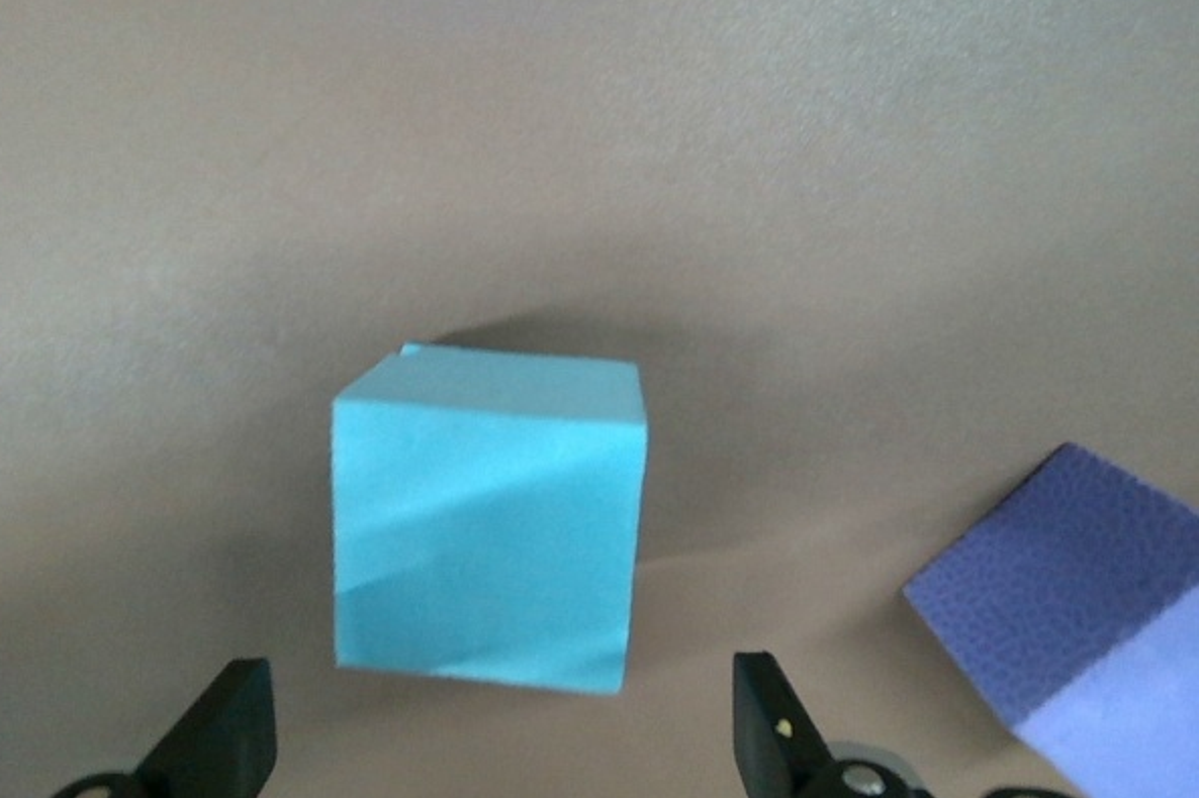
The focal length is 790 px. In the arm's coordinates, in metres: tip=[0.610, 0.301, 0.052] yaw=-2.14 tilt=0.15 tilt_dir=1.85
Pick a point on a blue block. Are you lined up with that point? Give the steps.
Blue block: at (486, 467)
Where the gripper would land: (505, 663)
Offset right in the image ≈ -0.003 m
Offset up in the image ≈ 0.044 m
Image right, in the arm's axes = (cos(yaw), sin(yaw)) = (cos(-2.14), sin(-2.14)) = (-0.539, -0.842)
Image up, in the arm's axes = (-sin(yaw), cos(yaw)) = (0.842, -0.539)
Move = offset right * image right + offset up * image up = -0.003 * (-0.539, -0.842) + 0.044 * (0.842, -0.539) = (0.039, -0.021) m
Target = tip + move = (0.610, 0.301) + (0.039, -0.021) = (0.649, 0.280) m
Length of the move = sqrt(0.039^2 + (-0.021)^2) = 0.044 m
Lined up (within 0.02 m)? 0.044 >= 0.02, so no
